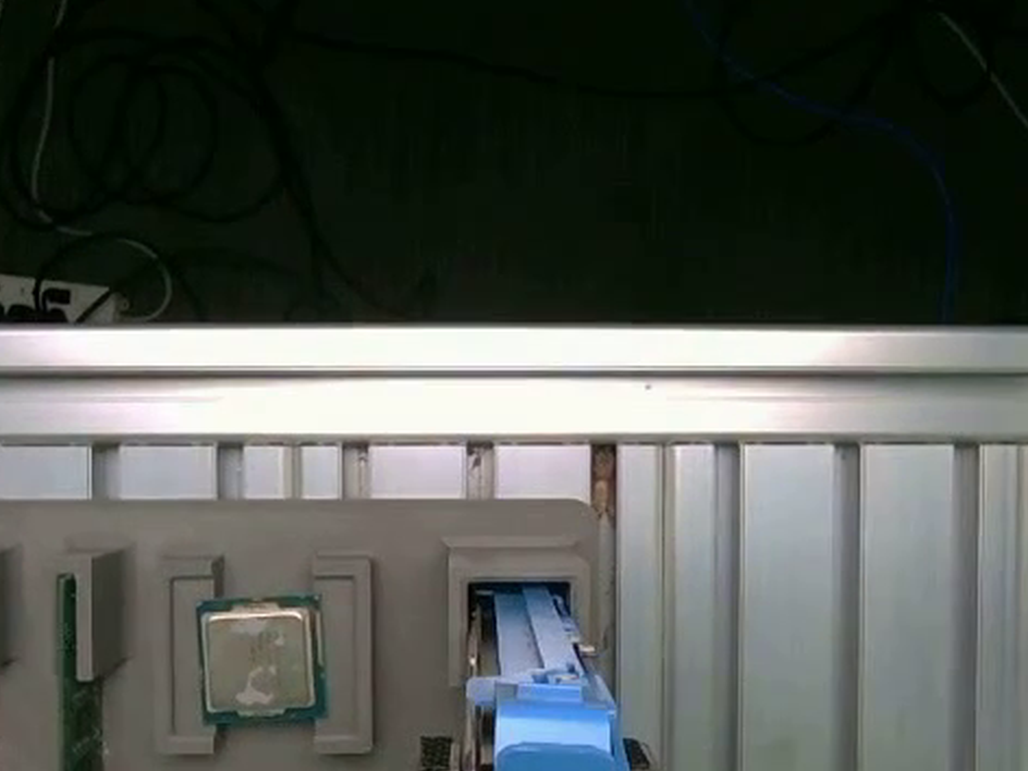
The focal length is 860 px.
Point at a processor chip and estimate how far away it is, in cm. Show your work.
Pixel: (262, 643)
Opposite edges: (258, 600), (264, 719)
Apparent size = √((264 − 258)² + (719 − 600)²) = 119 px
Actual size ≈ 3.6 cm
Distance from the camera = focal length × actual size / apparent size = 860 × 3.6 / 119 = 26.0 cm
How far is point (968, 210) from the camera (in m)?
1.110
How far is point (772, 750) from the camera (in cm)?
28.0
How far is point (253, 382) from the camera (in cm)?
27.4
